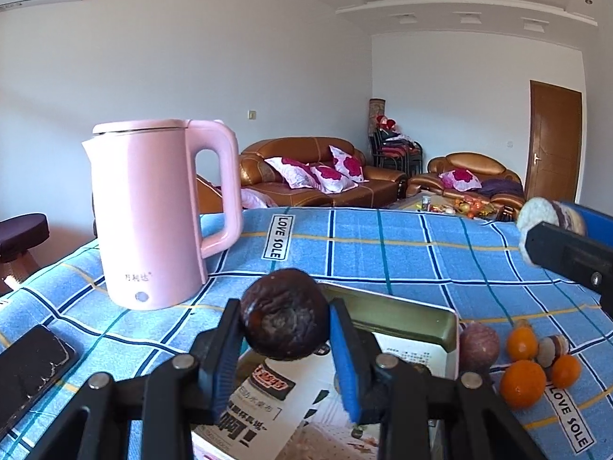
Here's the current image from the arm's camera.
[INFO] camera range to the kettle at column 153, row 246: 0.294 meters
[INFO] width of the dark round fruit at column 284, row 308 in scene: 0.033 meters
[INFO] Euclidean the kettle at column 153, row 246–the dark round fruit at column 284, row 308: 0.238 meters
